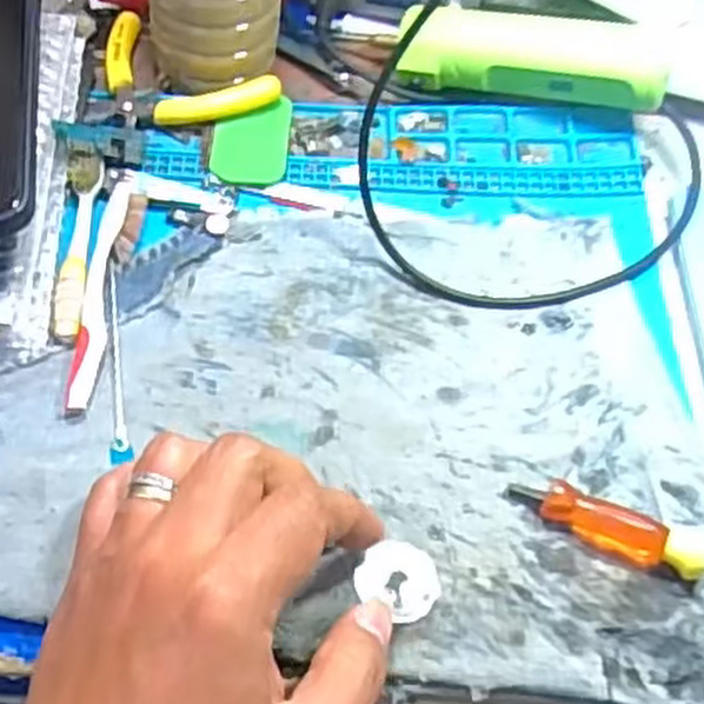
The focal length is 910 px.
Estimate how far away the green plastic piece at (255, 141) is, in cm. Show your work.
Edges: (271, 103), (271, 185)
Physical size across the line of sight ≈ 3.8 cm
Apparent size = 185 − 103 = 82 px
Depth = focal length × physical size / apparent size = 910 × 3.8 / 82 = 42.2 cm
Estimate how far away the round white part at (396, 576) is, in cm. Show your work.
Edges: (363, 554), (435, 603)
Physical size across the line of sight ≈ 3.0 cm
Apparent size = √((435 − 363)² + (603 − 554)²) = 87 px
Depth = focal length × physical size / apparent size = 910 × 3.0 / 87 = 31.4 cm
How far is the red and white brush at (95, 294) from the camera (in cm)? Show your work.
Edges: (123, 176), (76, 416)
Physical size across the line of sight ≈ 10.0 cm
Apparent size = √((123 − 76)² + (416 − 176)²) = 245 px
Depth = focal length × physical size / apparent size = 910 × 10.0 / 245 = 37.1 cm
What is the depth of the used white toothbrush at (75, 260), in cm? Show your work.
Edges: (88, 150), (66, 343)
Physical size across the line of sight ≈ 8.2 cm
Apparent size = √((88 − 66)² + (343 − 150)²) = 194 px
Depth = focal length × physical size / apparent size = 910 × 8.2 / 194 = 38.5 cm
